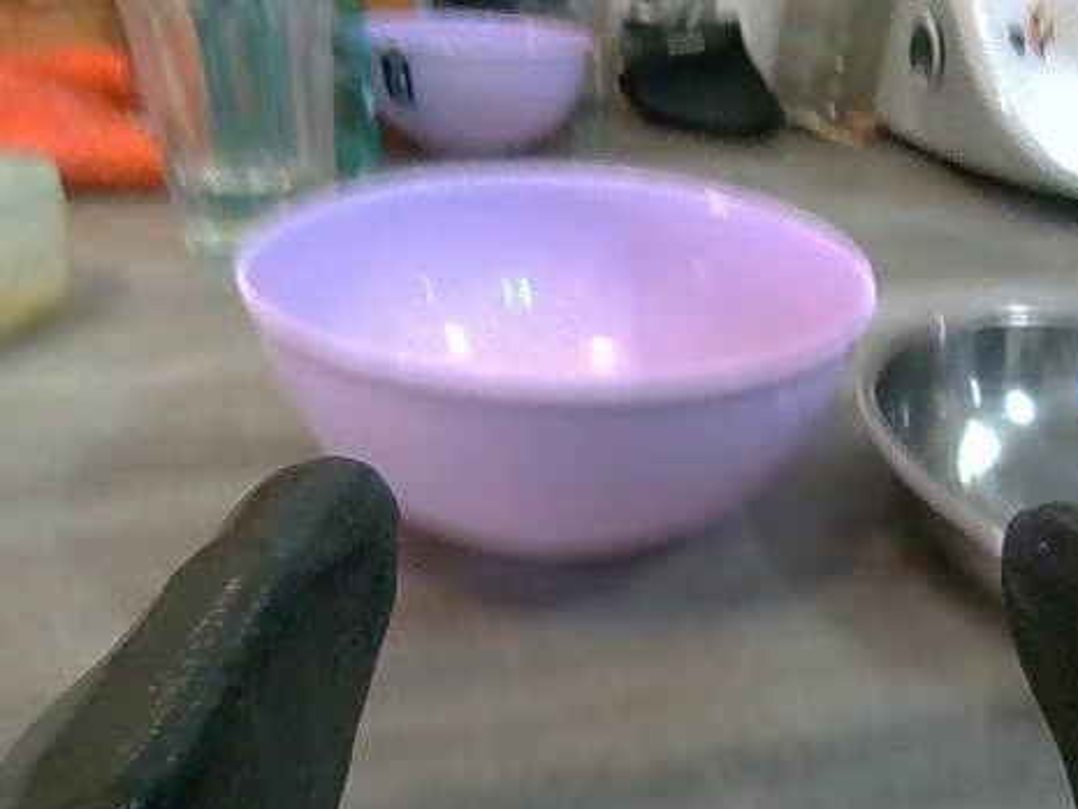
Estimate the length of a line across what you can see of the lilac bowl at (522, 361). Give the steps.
Real size ~ 11.7 cm
Endpoints: (272, 361), (854, 361)
Size in pixels = 854 - 272 = 582 px
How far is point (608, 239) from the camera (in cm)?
27.4
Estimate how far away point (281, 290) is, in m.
0.216
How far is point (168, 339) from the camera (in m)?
0.291
